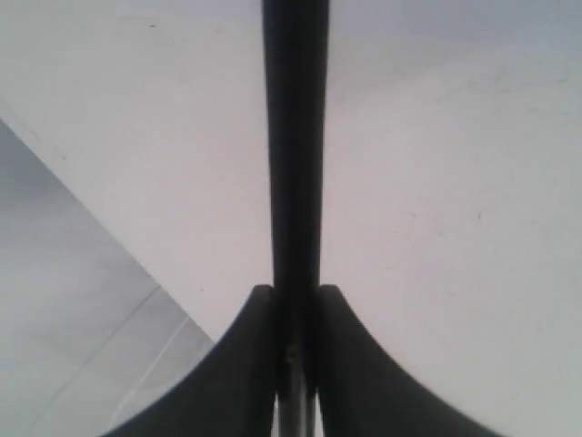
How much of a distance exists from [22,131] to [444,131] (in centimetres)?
31.9

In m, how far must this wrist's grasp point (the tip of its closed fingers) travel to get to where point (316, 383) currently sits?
0.018

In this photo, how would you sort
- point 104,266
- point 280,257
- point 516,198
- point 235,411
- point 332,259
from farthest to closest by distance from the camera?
point 104,266, point 332,259, point 516,198, point 280,257, point 235,411

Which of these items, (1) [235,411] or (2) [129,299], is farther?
(2) [129,299]

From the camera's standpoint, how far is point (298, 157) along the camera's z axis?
0.273 ft

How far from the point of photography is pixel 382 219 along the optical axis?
18.8cm

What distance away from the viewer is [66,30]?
222mm

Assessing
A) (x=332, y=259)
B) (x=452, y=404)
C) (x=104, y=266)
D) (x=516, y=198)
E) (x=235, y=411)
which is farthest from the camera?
(x=104, y=266)

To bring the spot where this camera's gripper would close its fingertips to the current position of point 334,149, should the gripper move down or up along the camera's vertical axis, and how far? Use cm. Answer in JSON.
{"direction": "up", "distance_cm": 5.1}

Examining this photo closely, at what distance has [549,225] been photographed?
14.7 cm

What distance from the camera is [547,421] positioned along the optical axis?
0.228m

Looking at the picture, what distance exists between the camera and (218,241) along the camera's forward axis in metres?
0.286

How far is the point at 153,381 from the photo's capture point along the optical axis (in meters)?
0.460

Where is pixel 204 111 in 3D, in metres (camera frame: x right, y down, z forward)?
(-0.039, -0.039, 0.204)

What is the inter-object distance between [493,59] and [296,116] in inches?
2.82

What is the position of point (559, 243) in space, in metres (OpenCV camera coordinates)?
(0.089, 0.015, 0.149)

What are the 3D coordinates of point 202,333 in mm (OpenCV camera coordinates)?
(-96, 149, 494)

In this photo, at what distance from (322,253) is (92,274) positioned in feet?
0.926

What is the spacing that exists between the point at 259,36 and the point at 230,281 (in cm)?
20.2

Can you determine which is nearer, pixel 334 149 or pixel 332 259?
pixel 334 149

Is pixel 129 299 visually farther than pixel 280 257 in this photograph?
Yes

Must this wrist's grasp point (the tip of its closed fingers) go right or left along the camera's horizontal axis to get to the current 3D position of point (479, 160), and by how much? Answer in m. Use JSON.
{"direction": "right", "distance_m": 0.059}

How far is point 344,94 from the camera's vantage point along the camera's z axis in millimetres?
155

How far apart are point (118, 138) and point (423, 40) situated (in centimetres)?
19.5

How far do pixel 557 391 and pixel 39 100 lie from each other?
0.330m

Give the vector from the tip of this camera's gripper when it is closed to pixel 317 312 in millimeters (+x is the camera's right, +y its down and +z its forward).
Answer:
(5, -6, -17)

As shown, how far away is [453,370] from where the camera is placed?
24.2cm
